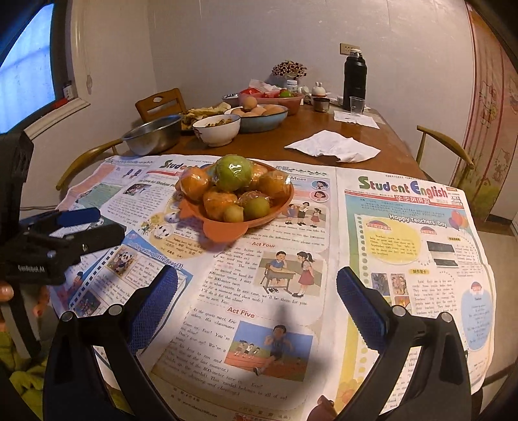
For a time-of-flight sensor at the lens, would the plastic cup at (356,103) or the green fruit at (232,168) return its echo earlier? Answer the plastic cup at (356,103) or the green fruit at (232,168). The green fruit
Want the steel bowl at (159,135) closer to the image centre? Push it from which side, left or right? Left
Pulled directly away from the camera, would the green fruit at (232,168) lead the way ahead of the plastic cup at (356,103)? No
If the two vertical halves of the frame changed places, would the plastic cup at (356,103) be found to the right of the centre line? No
